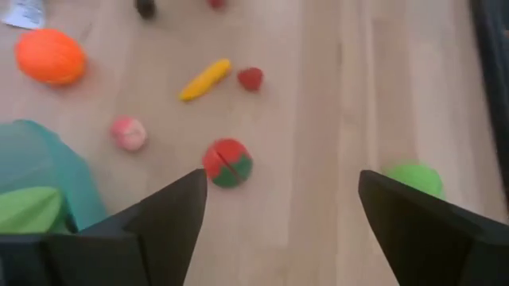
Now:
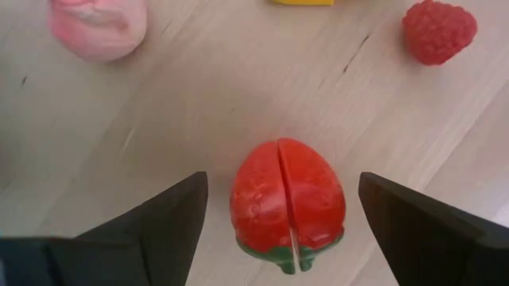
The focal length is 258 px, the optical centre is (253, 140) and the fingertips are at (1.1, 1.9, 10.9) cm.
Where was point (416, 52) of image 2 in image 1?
[249, 88]
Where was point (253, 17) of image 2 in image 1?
[182, 111]
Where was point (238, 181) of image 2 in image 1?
[203, 161]
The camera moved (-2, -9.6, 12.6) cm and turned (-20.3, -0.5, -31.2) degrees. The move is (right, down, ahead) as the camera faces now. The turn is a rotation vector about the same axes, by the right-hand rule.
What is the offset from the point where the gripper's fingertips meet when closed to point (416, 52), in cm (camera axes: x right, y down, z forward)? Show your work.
In image 1: (249, 88)
Lens distortion: small
With the camera's turn undone = (249, 88) rotated by (20.3, 0.5, 31.2) degrees = (309, -7)
Parallax in x = 309 - 416 = -107 px
Pixels from centre = 309 - 253 = 56 px
Depth = (focal length × move right - pixels from centre × move ahead) / parallax = (258 × (-2) - 56 × 12.6) / (-107) = (-516 - 705.6) / (-107) = -1221.6 / (-107) = 11.4 cm
Right of the camera = (x - centre x) × depth / focal length = (416 - 253) × 11.4 / 258 = 7.2 cm
Down from the camera = (y - centre y) × depth / focal length = (52 - 140) × 11.4 / 258 = -3.9 cm
Offset = (right, down, depth) - fingertips = (7.2, -3.9, 11.4) - (1.1, 1.9, 10.9) = (6.1, -5.8, 0.5) cm
Would the fingertips close on that exact spot? no
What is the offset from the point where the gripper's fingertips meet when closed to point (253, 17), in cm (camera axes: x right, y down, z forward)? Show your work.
In image 1: (182, 111)
Lens distortion: small
With the camera's turn undone = (182, 111) rotated by (20.3, 0.5, 31.2) degrees = (230, -24)
Parallax in y = -24 - 17 = -41 px
Pixels from centre = -24 - 140 = -164 px
Depth = (focal length × move down - pixels from centre × move ahead) / parallax = (258 × (-9.6) - (-164) × 12.6) / (-41) = (-2476.8 - (-2066.4)) / (-41) = -410.4 / (-41) = 10.0 cm
Right of the camera = (x - centre x) × depth / focal length = (253 - 253) × 10.0 / 258 = 0.0 cm
Down from the camera = (y - centre y) × depth / focal length = (17 - 140) × 10.0 / 258 = -4.8 cm
Offset = (right, down, depth) - fingertips = (0.0, -4.8, 10.0) - (1.1, 1.9, 10.9) = (-1.1, -6.7, -0.9) cm
Would the fingertips close on that exact spot? no
